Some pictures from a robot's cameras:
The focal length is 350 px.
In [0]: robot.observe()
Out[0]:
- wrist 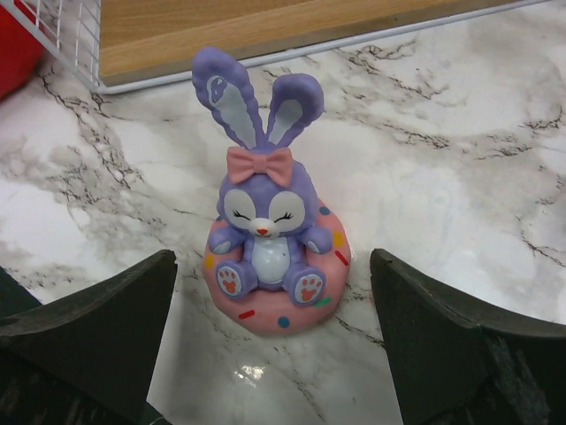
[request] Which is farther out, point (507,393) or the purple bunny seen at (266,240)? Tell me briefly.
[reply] The purple bunny seen at (266,240) is further away.
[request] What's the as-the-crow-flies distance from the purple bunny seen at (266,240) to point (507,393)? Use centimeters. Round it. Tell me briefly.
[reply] Straight line: 8 cm.
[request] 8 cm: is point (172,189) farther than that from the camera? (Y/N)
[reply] Y.
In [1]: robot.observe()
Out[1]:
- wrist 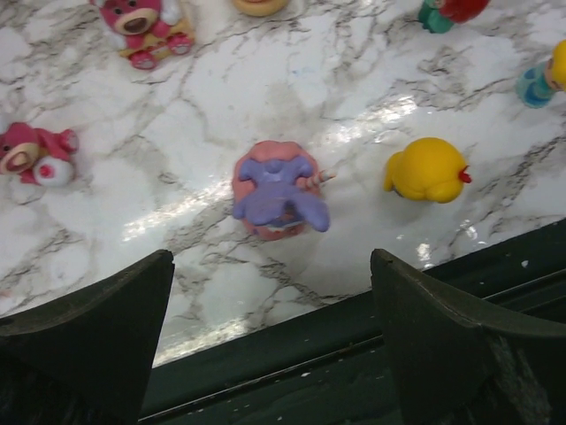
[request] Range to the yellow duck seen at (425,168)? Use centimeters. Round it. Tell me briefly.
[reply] The camera is 18 cm from the yellow duck seen at (425,168).
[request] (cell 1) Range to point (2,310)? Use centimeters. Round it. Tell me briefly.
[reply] Looks like 26 cm.
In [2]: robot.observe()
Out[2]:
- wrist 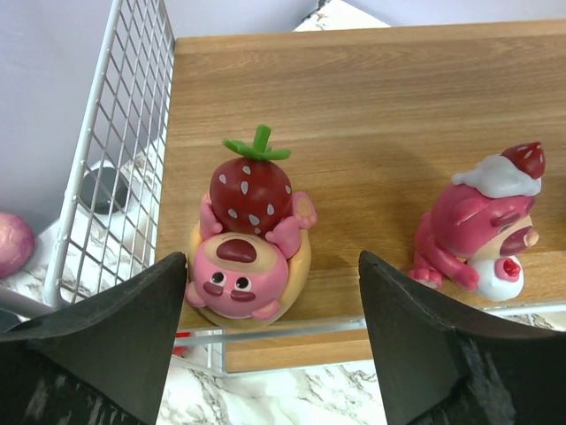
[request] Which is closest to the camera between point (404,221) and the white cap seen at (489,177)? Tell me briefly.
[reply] The white cap seen at (489,177) is closest.
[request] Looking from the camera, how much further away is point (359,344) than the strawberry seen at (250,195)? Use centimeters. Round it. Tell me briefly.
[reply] I'd say 25 cm.
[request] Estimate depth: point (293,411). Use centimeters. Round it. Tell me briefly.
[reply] 35 cm.
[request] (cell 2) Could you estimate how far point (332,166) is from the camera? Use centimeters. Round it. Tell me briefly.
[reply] It's about 18 cm away.
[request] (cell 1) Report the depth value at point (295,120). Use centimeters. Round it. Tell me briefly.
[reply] Approximately 24 cm.
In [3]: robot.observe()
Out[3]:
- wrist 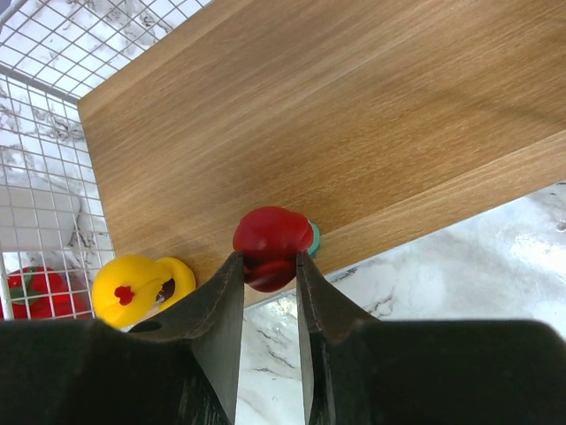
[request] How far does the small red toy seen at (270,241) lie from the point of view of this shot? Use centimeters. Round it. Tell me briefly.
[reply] Roughly 14 cm from the viewpoint.
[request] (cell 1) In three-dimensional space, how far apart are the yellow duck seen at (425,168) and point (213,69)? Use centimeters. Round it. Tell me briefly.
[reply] They're about 16 cm apart.
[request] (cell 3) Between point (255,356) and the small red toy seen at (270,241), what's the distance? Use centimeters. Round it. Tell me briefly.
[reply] My estimate is 10 cm.
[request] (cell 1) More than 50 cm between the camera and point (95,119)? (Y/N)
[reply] N.
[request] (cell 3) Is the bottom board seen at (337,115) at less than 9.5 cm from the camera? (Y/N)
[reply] N.
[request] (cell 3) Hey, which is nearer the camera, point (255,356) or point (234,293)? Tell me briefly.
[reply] Pretty sure it's point (234,293).
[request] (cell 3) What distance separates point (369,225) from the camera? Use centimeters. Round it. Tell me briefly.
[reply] Somewhere near 18 cm.
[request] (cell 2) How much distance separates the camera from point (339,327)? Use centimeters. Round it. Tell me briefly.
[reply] Maybe 15 cm.
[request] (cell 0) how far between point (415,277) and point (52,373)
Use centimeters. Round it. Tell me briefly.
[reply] Around 10 cm, point to point.
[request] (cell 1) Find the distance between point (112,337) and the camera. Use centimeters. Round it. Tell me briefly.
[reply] Point (112,337) sits about 10 cm away.
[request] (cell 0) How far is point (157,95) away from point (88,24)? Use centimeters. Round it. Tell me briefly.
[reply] Straight line: 8 cm.
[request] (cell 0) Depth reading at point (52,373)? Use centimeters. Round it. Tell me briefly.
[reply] Maybe 7 cm.
